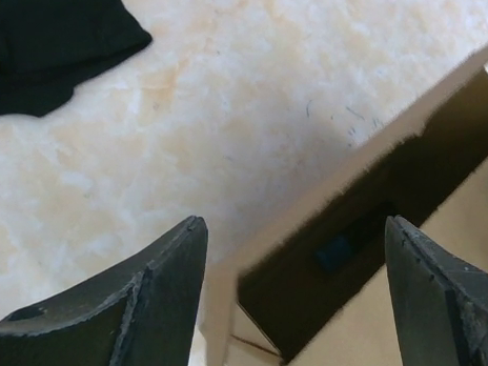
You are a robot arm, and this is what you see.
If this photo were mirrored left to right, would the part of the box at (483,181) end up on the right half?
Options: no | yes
no
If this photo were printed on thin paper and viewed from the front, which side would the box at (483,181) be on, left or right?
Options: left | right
right
